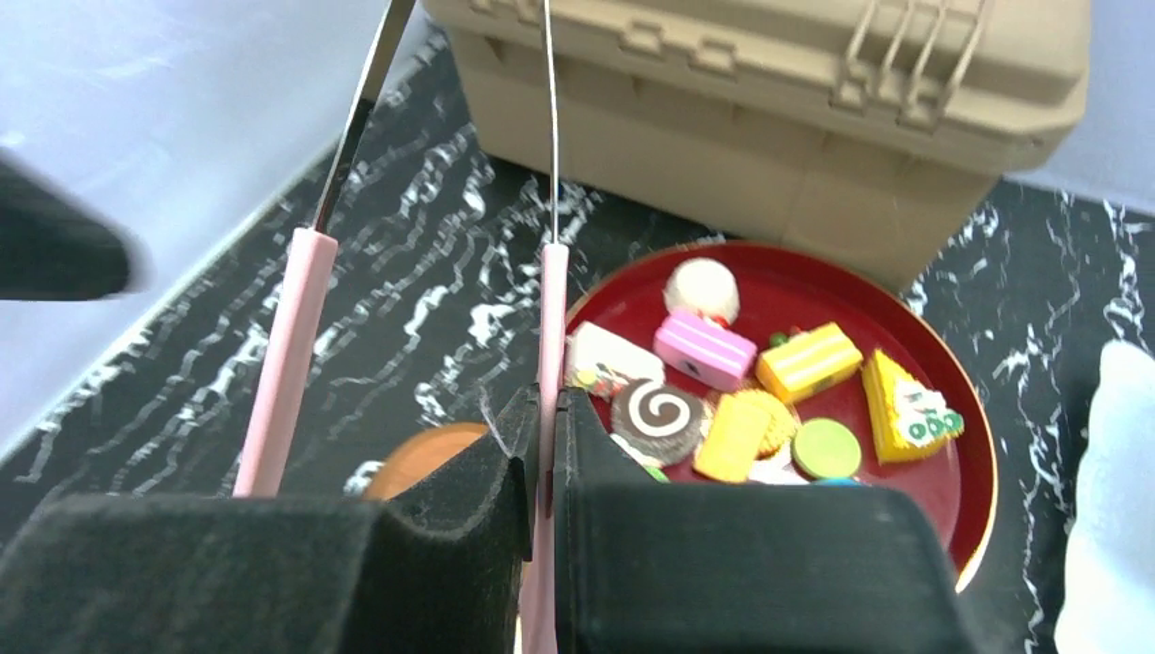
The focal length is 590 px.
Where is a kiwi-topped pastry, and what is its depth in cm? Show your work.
Position in the image: (659, 414)
Edge pixels: (615, 396), (699, 441)
Apparent span = √((699 − 615)² + (441 − 396)²) = 95 px
Actual span ≈ 6.2 cm
Depth = focal length × actual span / apparent span = 590 × 6.2 / 95 = 38.5 cm
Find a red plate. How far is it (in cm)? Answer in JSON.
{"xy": [800, 292], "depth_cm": 47.9}
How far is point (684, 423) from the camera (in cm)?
38.0
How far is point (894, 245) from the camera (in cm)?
43.0
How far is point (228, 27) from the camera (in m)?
0.517
